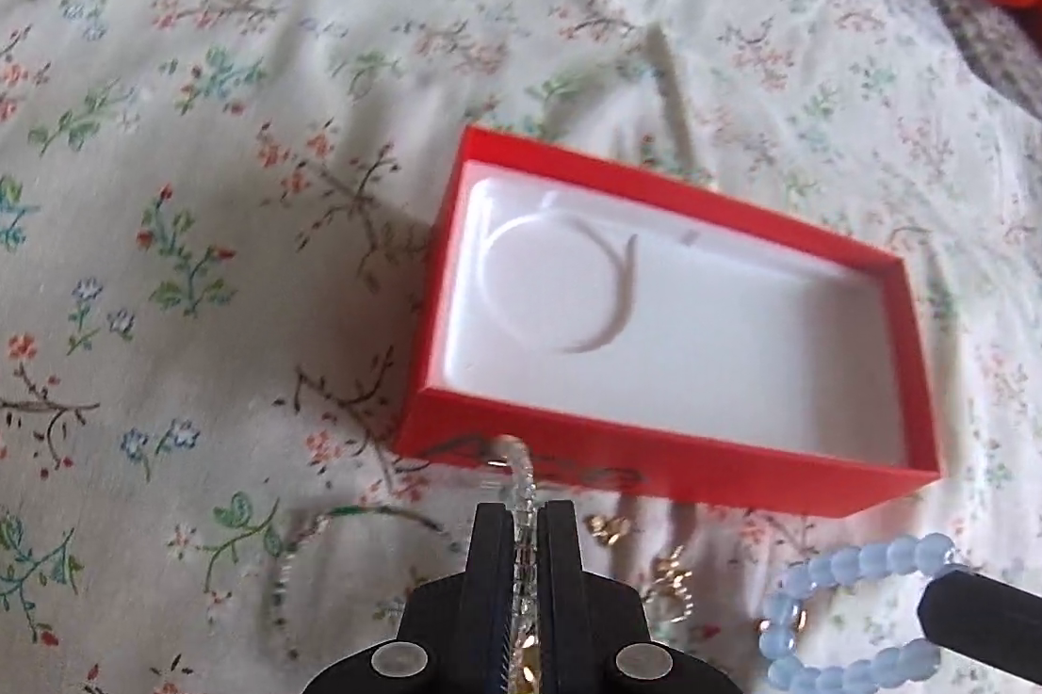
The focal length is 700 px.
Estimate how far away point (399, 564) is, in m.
0.198
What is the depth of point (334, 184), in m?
0.246
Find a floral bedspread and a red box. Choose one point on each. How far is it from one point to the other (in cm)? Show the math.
Floral bedspread: at (133, 83), depth ≈ 23.1 cm
Red box: at (666, 338), depth ≈ 22.5 cm
Gap across the image ≈ 22.8 cm
Depth gap = 23.1 - 22.5 = 0.6 cm
Straight-line distance = sqrt(gap across the image^2 + depth gap^2) = sqrt(22.8^2 + 0.6^2) = 22.8 cm
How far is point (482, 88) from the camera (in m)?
0.299
